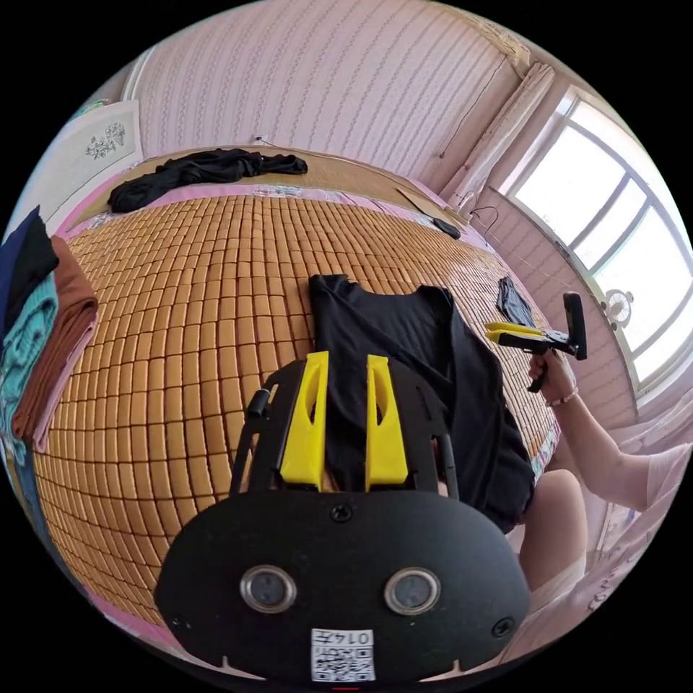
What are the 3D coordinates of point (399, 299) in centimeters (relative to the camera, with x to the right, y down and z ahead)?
(11.3, -12.0, 43.6)

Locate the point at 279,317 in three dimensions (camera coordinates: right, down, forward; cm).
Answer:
(-11.2, -5.8, 31.1)

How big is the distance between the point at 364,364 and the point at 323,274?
217 millimetres

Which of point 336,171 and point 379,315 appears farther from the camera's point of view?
point 336,171

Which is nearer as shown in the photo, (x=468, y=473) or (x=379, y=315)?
(x=468, y=473)

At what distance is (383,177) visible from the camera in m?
1.14

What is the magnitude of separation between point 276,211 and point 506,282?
40.17 inches

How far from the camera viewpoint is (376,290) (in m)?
0.43

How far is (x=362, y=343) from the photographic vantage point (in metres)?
0.32

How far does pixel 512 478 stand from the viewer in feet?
0.97

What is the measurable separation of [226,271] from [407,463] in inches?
15.80

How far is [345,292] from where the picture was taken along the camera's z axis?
0.37m

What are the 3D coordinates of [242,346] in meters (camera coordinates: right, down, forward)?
(-0.152, -0.011, 0.267)

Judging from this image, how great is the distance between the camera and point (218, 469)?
0.18 m

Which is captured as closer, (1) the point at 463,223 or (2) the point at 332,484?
(2) the point at 332,484

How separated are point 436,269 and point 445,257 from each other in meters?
0.17

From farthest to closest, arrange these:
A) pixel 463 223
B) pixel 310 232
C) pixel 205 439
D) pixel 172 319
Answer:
pixel 463 223
pixel 310 232
pixel 172 319
pixel 205 439

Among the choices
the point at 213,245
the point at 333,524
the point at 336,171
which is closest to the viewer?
the point at 333,524

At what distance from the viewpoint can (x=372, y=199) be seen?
76.4 centimetres

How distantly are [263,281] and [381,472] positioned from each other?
362 mm

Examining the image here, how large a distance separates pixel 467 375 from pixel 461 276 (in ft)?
1.57

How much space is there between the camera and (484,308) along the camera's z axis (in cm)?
60.0

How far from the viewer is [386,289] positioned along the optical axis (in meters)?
0.44
